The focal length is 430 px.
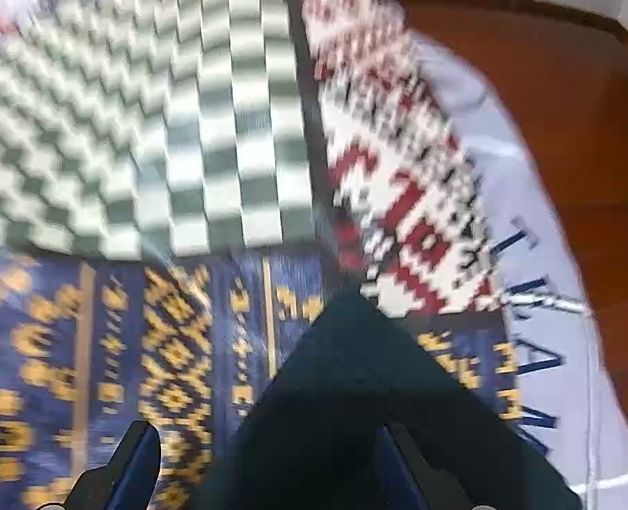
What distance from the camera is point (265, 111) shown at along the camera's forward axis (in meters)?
0.18

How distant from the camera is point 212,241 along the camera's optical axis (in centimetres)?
17.2

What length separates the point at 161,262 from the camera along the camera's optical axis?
6.56 inches

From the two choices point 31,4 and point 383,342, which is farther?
point 31,4

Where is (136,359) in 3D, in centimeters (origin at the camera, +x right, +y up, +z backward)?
(-6.7, -3.8, -14.8)

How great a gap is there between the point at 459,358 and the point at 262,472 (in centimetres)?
8.6

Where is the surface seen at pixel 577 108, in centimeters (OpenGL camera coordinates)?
(75.6, 44.8, -101.3)

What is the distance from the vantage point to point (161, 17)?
21.3cm

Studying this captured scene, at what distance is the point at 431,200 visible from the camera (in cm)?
18.2

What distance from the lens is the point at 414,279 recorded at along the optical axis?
0.554 feet

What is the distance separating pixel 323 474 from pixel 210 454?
0.04 metres

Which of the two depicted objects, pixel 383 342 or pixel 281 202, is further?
pixel 281 202

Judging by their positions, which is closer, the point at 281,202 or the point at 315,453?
the point at 315,453

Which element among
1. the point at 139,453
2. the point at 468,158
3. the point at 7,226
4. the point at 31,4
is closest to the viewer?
the point at 139,453

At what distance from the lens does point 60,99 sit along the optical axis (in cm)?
19.6

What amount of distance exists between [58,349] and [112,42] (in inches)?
7.32

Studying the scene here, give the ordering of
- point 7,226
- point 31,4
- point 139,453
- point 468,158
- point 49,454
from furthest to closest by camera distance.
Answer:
point 31,4 → point 468,158 → point 7,226 → point 49,454 → point 139,453

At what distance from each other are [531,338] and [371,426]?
8.4cm

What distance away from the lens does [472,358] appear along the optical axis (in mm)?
159

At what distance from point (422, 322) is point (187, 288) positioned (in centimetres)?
9.3

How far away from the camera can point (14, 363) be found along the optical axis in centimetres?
12.8

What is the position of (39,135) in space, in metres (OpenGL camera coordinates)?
(-0.132, 0.066, -0.177)

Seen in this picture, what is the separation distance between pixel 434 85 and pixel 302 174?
0.323 feet
